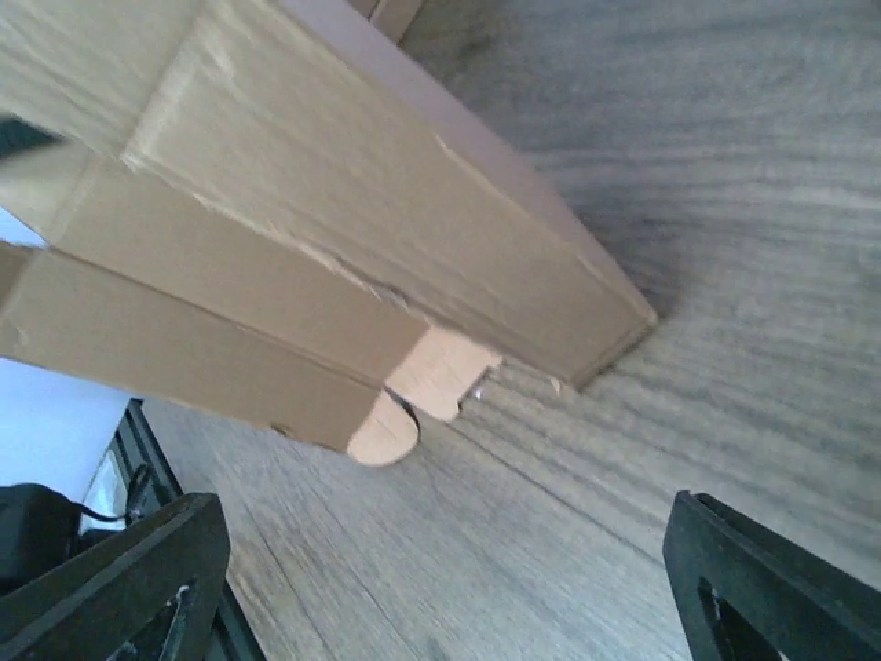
Looking at this frame, how far are the fingertips from the box located at (280, 113)? (Unit: m) Answer in a sentence.
Distance from the claw tips to the box located at (280, 113) is estimated at 0.089m.

